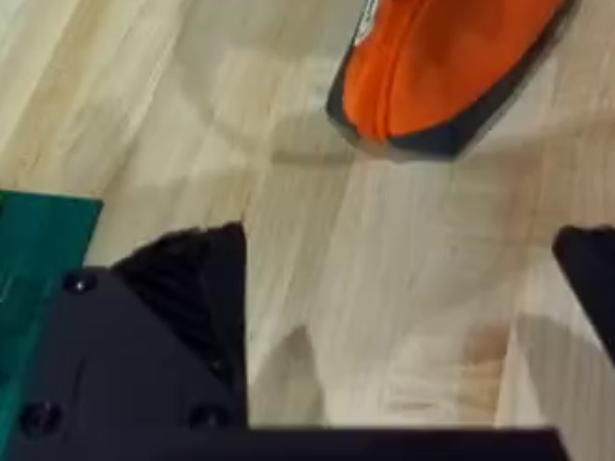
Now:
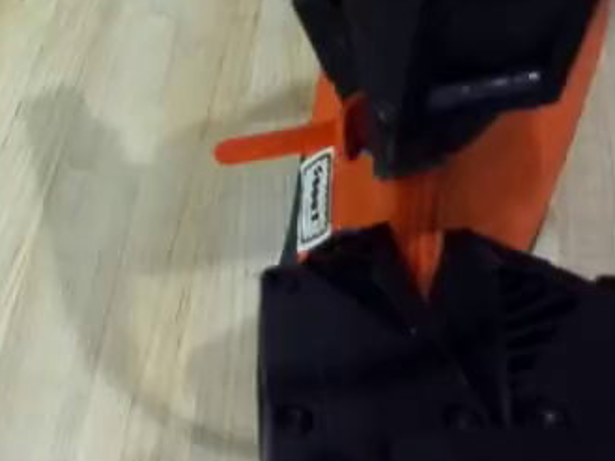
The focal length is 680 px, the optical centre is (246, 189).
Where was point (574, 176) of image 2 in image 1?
[583, 16]
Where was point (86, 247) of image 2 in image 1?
[212, 48]
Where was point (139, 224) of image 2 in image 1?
[250, 34]
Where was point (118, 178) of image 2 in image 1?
[240, 3]
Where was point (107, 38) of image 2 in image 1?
out of view
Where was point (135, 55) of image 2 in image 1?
out of view
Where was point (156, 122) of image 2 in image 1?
out of view
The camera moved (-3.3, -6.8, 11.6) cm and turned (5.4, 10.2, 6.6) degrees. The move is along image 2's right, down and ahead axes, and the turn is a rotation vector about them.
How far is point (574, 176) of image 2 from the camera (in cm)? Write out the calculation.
Match in image 1: (583, 16)
Lens distortion: small
With the camera's turn undone = (583, 16) rotated by (-5.4, -10.2, -6.6) degrees = (422, 64)
Shift in x = 422 − 574 = -152 px
Pixels from centre = 422 − 246 = 176 px
Depth = (focal length × move right − pixels from centre × move ahead) / shift = (680 × (-3.3) − 176 × 11.6) / (-152) = (-2244 − 2041.6) / (-152) = -4285.6 / (-152) = 28.2 cm
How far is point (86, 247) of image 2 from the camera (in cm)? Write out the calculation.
Match in image 1: (212, 48)
Lens distortion: small
With the camera's turn undone = (212, 48) rotated by (-5.4, -10.2, -6.6) degrees = (77, 123)
Shift in y = 123 − 247 = -124 px
Pixels from centre = 123 − 189 = -66 px
Depth = (focal length × move down − pixels from centre × move ahead) / shift = (680 × (-6.8) − (-66) × 11.6) / (-124) = (-4624 − (-765.6)) / (-124) = -3858.4 / (-124) = 31.1 cm
